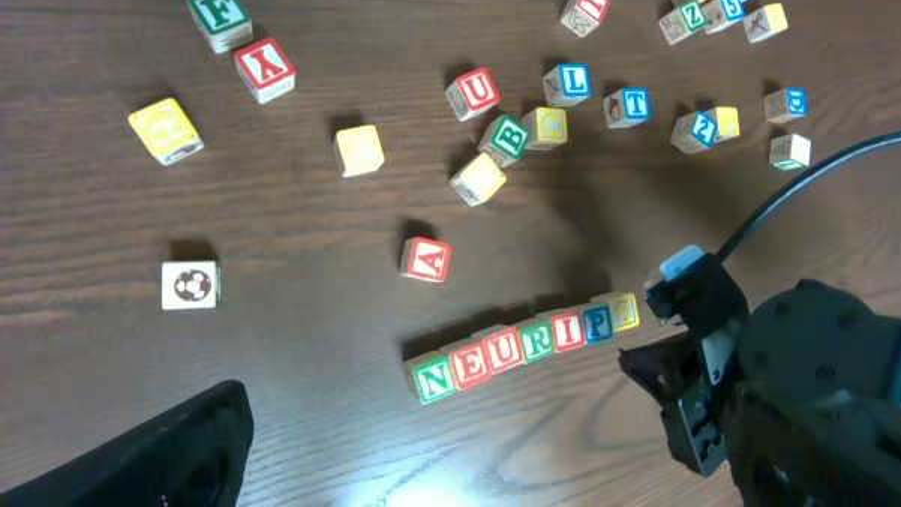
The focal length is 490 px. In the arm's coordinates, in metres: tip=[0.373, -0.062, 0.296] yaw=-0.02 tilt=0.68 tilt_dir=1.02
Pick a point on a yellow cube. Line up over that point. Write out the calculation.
Yellow cube: at (357, 149)
Where the gripper would land: (329, 323)
Error right in the picture ~ 0.011 m
Error up in the picture ~ 0.130 m
Picture right, in the arm's axes = (cos(yaw), sin(yaw)) = (cos(-0.02), sin(-0.02)) = (1.000, -0.020)
Picture up, in the arm's axes = (-sin(yaw), cos(yaw)) = (0.020, 1.000)
Move = error right * picture right + error up * picture up = 0.011 * (1.000, -0.020) + 0.130 * (0.020, 1.000) = (0.014, 0.130) m
Target = tip + move = (0.373, -0.062) + (0.014, 0.130) = (0.387, 0.068) m
Length of the move = sqrt(0.014**2 + 0.130**2) = 0.131 m
Already lined up (within 0.02 m)? 0.131 >= 0.02, so no
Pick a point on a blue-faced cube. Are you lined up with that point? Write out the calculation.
Blue-faced cube: at (567, 87)
Where the gripper would land: (329, 323)
Error right in the picture ~ 0.192 m
Error up in the picture ~ 0.208 m
Picture right, in the arm's axes = (cos(yaw), sin(yaw)) = (cos(-0.02), sin(-0.02)) = (1.000, -0.020)
Picture up, in the arm's axes = (-sin(yaw), cos(yaw)) = (0.020, 1.000)
Move = error right * picture right + error up * picture up = 0.192 * (1.000, -0.020) + 0.208 * (0.020, 1.000) = (0.196, 0.204) m
Target = tip + move = (0.373, -0.062) + (0.196, 0.204) = (0.569, 0.142) m
Length of the move = sqrt(0.196**2 + 0.204**2) = 0.283 m
Lined up (within 0.02 m)? 0.283 >= 0.02, so no
